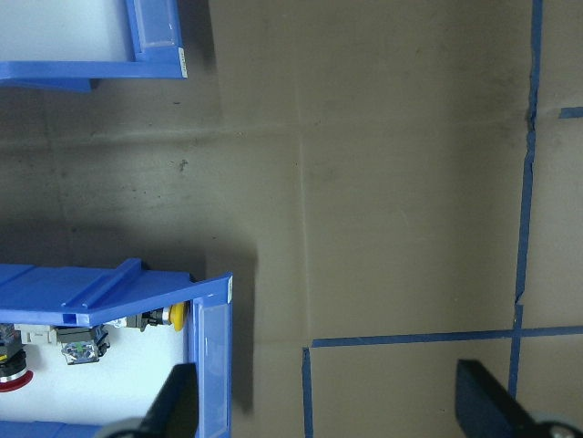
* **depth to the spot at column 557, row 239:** 448 millimeters
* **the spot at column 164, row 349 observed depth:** 461 millimeters
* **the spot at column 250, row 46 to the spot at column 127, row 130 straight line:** 149 millimeters
